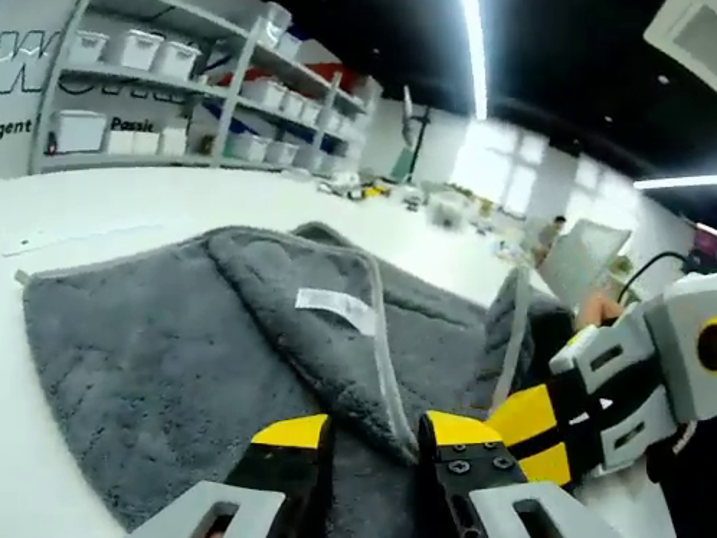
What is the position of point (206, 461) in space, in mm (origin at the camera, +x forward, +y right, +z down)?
(88, -58, 71)

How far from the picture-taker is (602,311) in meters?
0.15

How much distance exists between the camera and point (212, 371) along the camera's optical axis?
0.13 m

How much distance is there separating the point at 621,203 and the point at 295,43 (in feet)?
21.17

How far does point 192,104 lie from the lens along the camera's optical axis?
231.9 centimetres

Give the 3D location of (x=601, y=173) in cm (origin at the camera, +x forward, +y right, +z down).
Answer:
(460.1, 494.7, -204.9)

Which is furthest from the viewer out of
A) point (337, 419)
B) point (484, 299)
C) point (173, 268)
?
point (484, 299)

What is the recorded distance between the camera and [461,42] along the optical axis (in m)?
2.95

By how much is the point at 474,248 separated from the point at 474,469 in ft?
2.62

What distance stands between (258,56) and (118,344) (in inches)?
128.99

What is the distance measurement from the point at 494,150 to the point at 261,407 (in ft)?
21.50

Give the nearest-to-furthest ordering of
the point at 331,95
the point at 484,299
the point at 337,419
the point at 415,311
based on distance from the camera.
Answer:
the point at 337,419 → the point at 415,311 → the point at 484,299 → the point at 331,95

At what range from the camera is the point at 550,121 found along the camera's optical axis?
4.25 m

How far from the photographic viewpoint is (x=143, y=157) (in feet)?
5.86

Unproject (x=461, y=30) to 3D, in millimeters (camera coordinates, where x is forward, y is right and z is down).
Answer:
(2658, 1172, -2848)

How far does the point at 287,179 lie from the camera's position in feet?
4.18

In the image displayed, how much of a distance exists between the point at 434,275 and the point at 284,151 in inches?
125.90

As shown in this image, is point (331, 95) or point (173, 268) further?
point (331, 95)

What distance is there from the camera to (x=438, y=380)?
17.4 cm

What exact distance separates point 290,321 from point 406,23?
4.09 metres

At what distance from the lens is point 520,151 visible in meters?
5.28

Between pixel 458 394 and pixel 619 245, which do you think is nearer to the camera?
pixel 458 394

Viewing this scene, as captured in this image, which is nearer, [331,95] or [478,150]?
[331,95]
